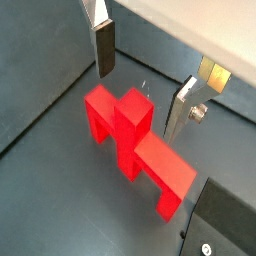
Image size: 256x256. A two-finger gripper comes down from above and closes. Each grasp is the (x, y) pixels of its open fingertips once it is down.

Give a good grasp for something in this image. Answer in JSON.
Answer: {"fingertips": [[107, 148], [162, 122]]}

